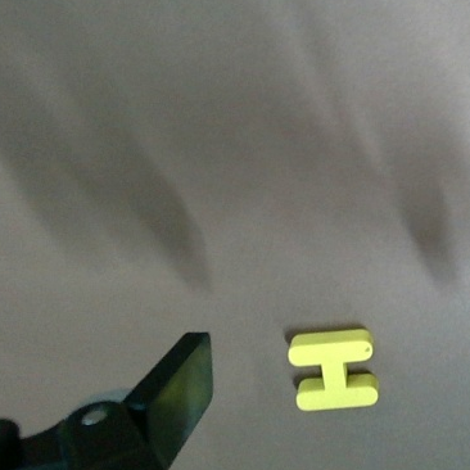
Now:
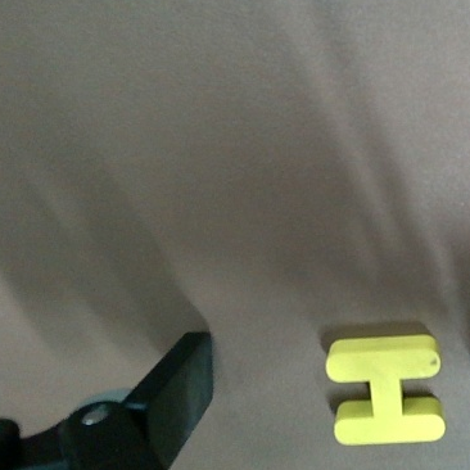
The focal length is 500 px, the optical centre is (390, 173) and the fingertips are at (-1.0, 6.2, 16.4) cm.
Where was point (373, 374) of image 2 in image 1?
[324, 359]
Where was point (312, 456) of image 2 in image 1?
[281, 419]
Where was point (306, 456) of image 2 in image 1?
[276, 419]
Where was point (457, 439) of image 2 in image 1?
[389, 403]
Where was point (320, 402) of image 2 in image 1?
[286, 380]
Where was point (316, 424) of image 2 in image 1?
[283, 396]
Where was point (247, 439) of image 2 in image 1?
[229, 404]
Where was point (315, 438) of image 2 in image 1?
[282, 406]
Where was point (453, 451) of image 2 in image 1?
[387, 412]
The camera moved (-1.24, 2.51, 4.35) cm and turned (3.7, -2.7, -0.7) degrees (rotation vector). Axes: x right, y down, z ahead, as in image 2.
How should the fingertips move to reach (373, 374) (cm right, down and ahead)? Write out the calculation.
In image 1: (324, 359)
Lens distortion: small
Without the rotation = (324, 359) rotated by (-3.7, 2.7, 0.7) degrees = (344, 395)
Disparity in x = 344 - 373 = -29 px
Pixels from centre = 344 - 390 = -46 px
Depth = (focal length * move right - pixels from centre * move ahead) / disparity = (500 * (-1.24) - (-46) * 4.35) / (-29) = (-620 - (-200.1)) / (-29) = -419.9 / (-29) = 14.5 cm
Right of the camera = (x - centre x) * depth / focal length = (373 - 390) * 14.5 / 500 = -0.5 cm
Down from the camera = (y - centre y) * depth / focal length = (374 - 173) * 14.5 / 500 = 5.8 cm
From the fingertips = (right, down, depth) - fingertips = (-0.5, 5.8, 14.5) - (-1.0, 6.2, 16.4) = (0.5, -0.4, -1.9) cm
Between the fingers? yes
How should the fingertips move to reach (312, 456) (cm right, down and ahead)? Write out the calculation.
In image 1: (281, 419)
Lens distortion: small, but there's too little parallax to triangulate reliably
Estimated depth ≈ 15.0 cm
Right of the camera = (x - centre x) * depth / focal length = (312 - 390) * 15.0 / 500 = -2.3 cm
Down from the camera = (y - centre y) * depth / focal length = (456 - 173) * 15.0 / 500 = 8.5 cm
From the fingertips = (right, down, depth) - fingertips = (-2.3, 8.5, 15.0) - (-1.0, 6.2, 16.4) = (-1.3, 2.3, -1.4) cm
Between the fingers? no
